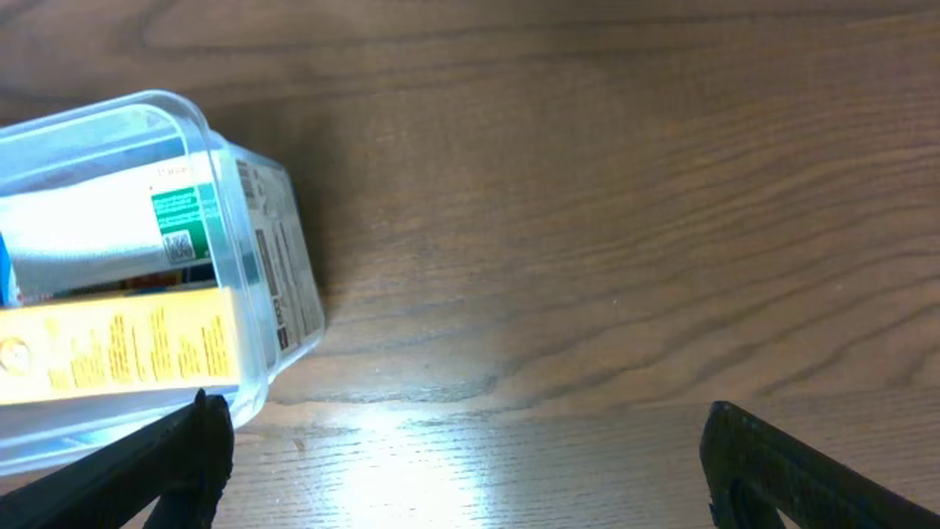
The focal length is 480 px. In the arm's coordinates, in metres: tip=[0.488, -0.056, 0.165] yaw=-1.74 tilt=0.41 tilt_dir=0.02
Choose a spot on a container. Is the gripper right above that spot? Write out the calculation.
Container: pixel (138, 199)
Spot straight below the gripper: (492, 318)
Offset right in the image: about -0.141 m
Offset up in the image: about 0.058 m
Image right, in the arm's axes = (cos(yaw), sin(yaw)) = (cos(-1.74), sin(-1.74)) = (-0.168, -0.986)
Image up, in the arm's axes = (-sin(yaw), cos(yaw)) = (0.986, -0.168)
Move = offset right * image right + offset up * image up = -0.141 * (-0.168, -0.986) + 0.058 * (0.986, -0.168) = (0.081, 0.129) m
Target = tip + move = (0.488, -0.056) + (0.081, 0.129) = (0.569, 0.073) m
Length of the move = sqrt(0.081^2 + 0.129^2) = 0.152 m
Lined up (within 0.02 m)? 0.152 >= 0.02, so no
